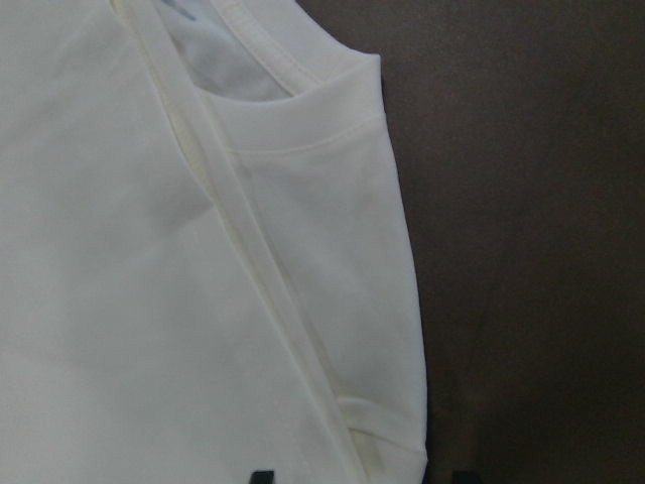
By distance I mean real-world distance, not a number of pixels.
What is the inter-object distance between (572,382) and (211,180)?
14.8 cm

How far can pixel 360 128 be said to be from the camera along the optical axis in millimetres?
176

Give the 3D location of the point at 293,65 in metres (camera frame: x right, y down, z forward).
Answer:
(-0.012, -0.070, 0.186)

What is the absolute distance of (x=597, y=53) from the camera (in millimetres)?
156

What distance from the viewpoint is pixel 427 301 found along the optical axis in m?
0.161

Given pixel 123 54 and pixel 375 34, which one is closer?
pixel 375 34

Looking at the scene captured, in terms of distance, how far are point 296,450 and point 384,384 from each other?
3.9cm

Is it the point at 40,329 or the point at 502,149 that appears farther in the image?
the point at 40,329

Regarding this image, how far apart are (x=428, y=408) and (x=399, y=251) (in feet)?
0.178

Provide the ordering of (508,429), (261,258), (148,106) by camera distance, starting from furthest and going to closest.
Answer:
1. (148,106)
2. (261,258)
3. (508,429)

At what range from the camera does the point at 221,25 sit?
19.7 cm

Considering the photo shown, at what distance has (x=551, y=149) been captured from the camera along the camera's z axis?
0.514 ft

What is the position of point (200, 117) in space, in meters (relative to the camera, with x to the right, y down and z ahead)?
(-0.052, -0.051, 0.194)

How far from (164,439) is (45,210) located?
0.116 metres

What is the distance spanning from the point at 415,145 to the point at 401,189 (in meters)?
0.017

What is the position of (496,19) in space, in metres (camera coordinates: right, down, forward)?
(0.062, -0.079, 0.167)

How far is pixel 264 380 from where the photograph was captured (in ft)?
0.563

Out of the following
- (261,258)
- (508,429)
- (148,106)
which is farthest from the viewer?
(148,106)

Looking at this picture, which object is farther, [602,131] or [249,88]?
[249,88]

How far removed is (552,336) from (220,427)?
0.121 meters

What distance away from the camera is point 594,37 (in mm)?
157

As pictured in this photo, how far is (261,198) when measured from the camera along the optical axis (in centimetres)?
18.2

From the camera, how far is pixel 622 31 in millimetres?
155
